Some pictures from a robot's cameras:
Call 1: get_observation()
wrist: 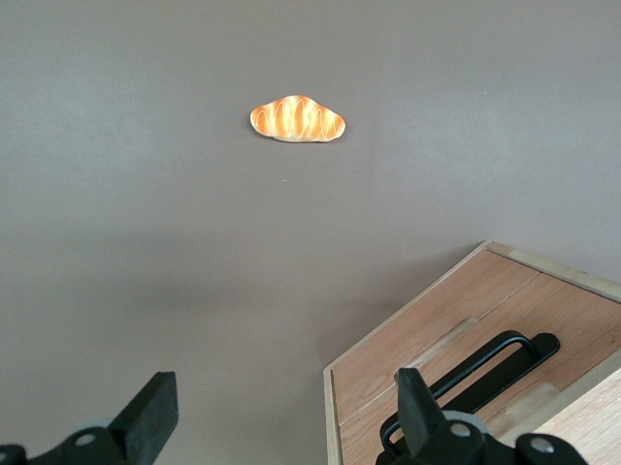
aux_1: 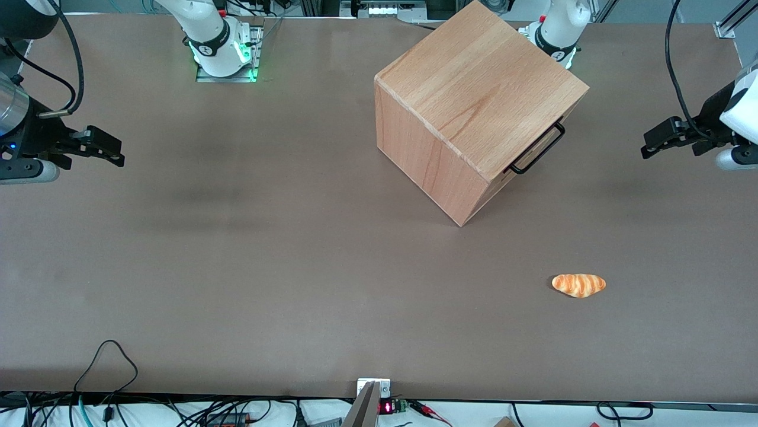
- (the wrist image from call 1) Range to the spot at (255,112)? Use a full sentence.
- From the lens, the spot at (255,112) is about 21.5 inches away.
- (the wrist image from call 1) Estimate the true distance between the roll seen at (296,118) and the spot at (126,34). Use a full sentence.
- As the crow flies, the roll seen at (296,118) to the spot at (126,34) is 10.8 inches.
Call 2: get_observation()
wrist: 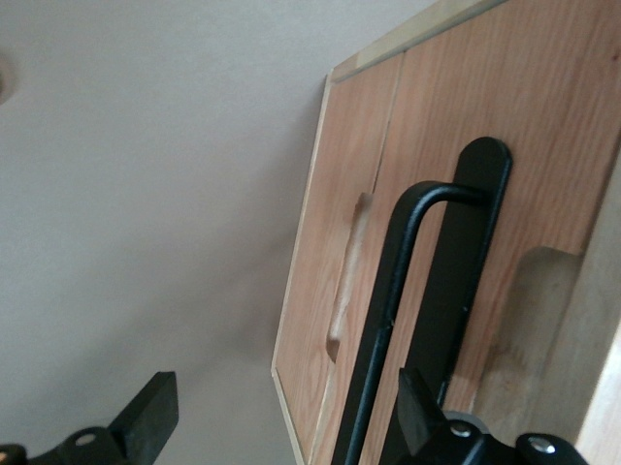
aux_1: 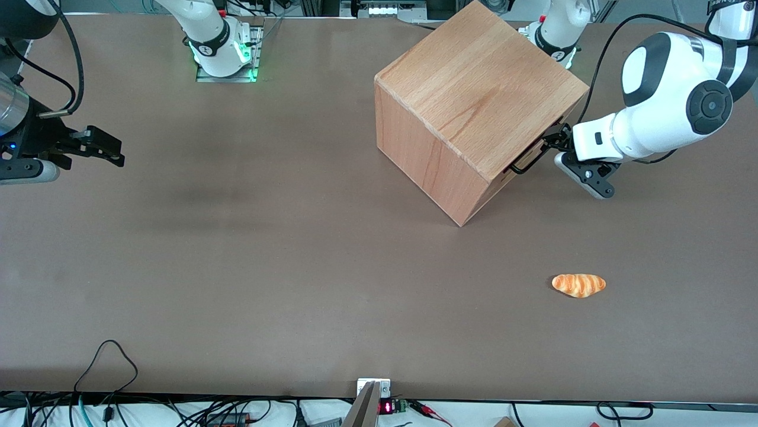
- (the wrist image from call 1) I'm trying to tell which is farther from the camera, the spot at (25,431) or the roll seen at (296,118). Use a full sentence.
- Comparing how far the spot at (25,431) and the roll seen at (296,118) are from the camera, the farther is the spot at (25,431).
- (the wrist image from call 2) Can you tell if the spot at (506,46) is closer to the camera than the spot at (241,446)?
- Yep.
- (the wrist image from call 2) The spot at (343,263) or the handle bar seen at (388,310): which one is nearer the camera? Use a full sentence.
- Of the spot at (343,263) and the handle bar seen at (388,310), the one in front from the camera's view is the handle bar seen at (388,310).
